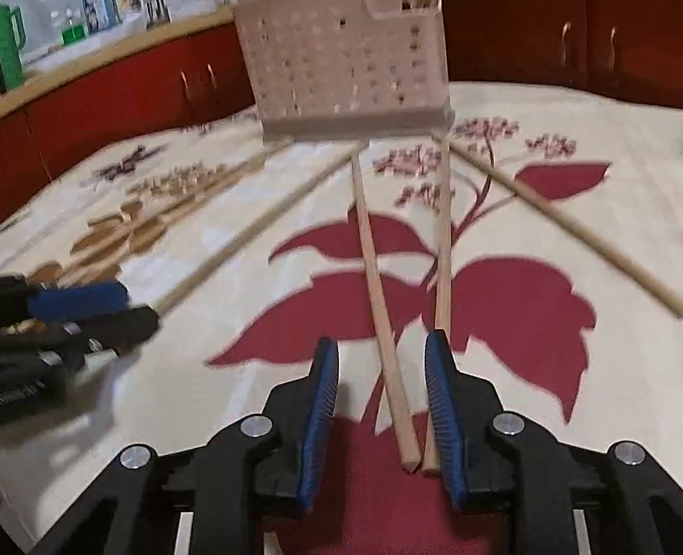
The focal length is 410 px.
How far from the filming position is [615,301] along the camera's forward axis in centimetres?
14.0

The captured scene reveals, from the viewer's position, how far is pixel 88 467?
12.7 centimetres

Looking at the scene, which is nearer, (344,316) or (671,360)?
(671,360)

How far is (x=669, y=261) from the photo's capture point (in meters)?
0.147

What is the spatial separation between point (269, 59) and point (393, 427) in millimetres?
322

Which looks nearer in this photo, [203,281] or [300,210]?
[203,281]

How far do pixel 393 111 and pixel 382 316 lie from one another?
218 millimetres

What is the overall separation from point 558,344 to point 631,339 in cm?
3.0

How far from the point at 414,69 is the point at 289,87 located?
0.115m

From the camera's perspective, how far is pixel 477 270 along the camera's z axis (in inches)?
6.96

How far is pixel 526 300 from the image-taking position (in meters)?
0.155

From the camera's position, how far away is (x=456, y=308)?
161mm

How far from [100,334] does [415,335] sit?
0.440 ft

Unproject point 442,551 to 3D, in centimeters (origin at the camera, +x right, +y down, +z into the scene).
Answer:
(2.5, 7.4, 8.9)

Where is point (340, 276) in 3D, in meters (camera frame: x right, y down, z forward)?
(-0.001, 0.000, 0.194)

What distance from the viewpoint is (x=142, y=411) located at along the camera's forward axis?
0.485ft

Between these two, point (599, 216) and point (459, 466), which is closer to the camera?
point (459, 466)

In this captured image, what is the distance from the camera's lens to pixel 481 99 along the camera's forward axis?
1.290 feet

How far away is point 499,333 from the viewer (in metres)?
0.145

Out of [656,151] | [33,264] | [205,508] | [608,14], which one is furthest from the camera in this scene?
[608,14]

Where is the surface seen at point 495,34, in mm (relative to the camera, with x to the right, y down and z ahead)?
(263, -426, 584)

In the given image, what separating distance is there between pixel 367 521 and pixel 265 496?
52 millimetres

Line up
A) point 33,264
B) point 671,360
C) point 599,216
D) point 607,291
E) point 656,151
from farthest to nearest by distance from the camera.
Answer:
point 33,264 > point 656,151 > point 599,216 > point 607,291 > point 671,360
